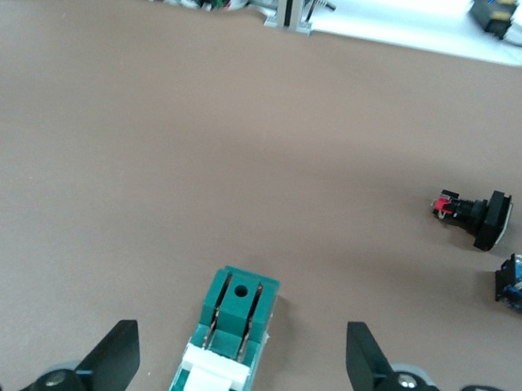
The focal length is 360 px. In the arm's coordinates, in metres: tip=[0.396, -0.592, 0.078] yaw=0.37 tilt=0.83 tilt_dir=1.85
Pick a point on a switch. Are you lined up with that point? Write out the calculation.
Switch: at (224, 350)
Spot straight below the gripper: (239, 372)
Error right in the image ≈ -0.010 m
Error up in the image ≈ 0.017 m
Image right, in the arm's axes = (cos(yaw), sin(yaw)) = (cos(0.37), sin(0.37)) = (0.932, 0.362)
Image up, in the arm's axes = (-sin(yaw), cos(yaw)) = (-0.362, 0.932)
Move = error right · image right + error up · image up = -0.010 · (0.932, 0.362) + 0.017 · (-0.362, 0.932) = (-0.015, 0.012) m
New position = tip + move = (0.396, -0.592) + (-0.015, 0.012) = (0.381, -0.580) m
Length of the move = √((-0.015)² + 0.012²) = 0.019 m
Lined up (within 0.02 m)? 0.019 < 0.02, so yes
